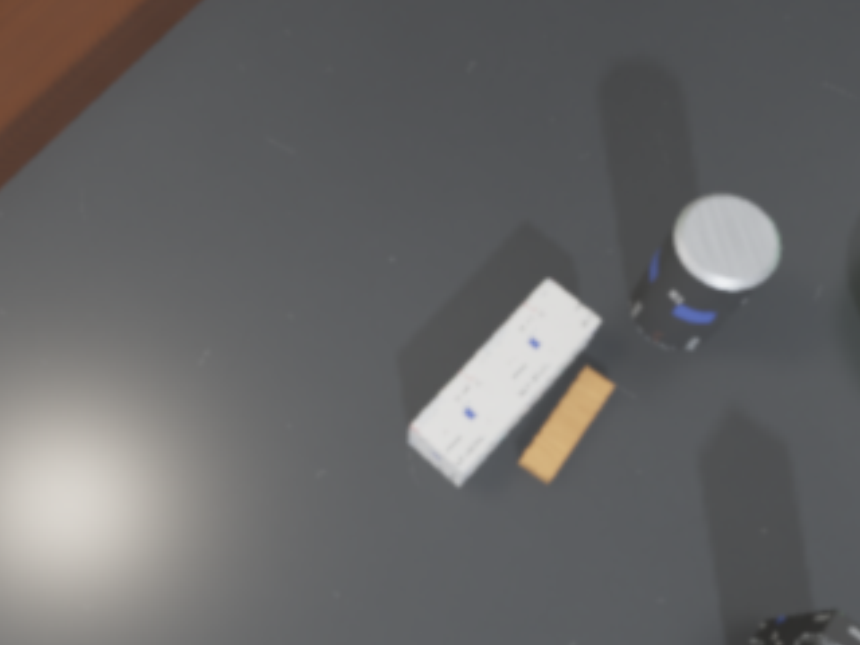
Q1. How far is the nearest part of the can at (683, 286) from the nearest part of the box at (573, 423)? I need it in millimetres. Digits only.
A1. 49

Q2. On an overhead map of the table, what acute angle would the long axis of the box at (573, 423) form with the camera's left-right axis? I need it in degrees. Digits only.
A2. 55

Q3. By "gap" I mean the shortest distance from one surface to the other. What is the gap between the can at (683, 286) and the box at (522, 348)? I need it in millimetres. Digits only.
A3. 39

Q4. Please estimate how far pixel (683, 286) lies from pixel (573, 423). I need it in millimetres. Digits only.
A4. 124

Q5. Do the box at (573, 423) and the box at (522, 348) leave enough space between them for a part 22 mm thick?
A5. no

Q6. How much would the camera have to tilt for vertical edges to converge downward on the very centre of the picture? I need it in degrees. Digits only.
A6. 21

